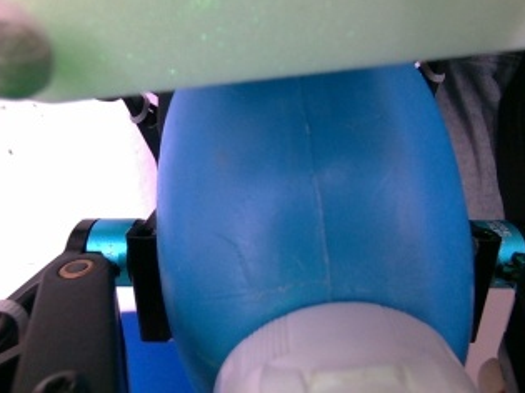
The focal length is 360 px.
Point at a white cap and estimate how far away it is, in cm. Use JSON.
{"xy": [347, 347], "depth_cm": 5.1}
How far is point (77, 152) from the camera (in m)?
0.261
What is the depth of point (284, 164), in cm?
6.3
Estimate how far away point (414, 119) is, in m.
0.068
